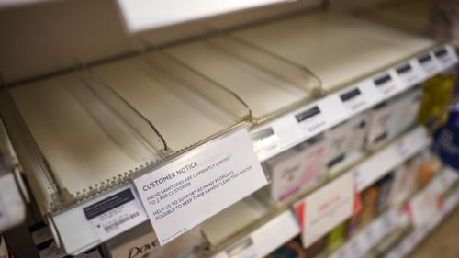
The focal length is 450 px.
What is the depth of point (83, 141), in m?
0.56
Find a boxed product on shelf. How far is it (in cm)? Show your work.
Location: (296, 167)
Edges: (271, 190), (324, 143)
Size in pixels = sqrt((324 - 271)^2 + (190 - 143)^2) = 71 px
Actual size ≈ 11.9 cm
Distance = focal length * actual size / size in pixels = 450 * 11.9 / 71 = 75.4 cm
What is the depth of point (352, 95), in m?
0.67
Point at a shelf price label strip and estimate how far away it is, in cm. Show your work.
Location: (264, 141)
Edges: (61, 238), (454, 53)
Size in pixels = sqrt((454 - 61)^2 + (238 - 53)^2) = 434 px
Actual size ≈ 58.8 cm
Distance = focal length * actual size / size in pixels = 450 * 58.8 / 434 = 61.0 cm
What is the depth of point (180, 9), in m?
0.42
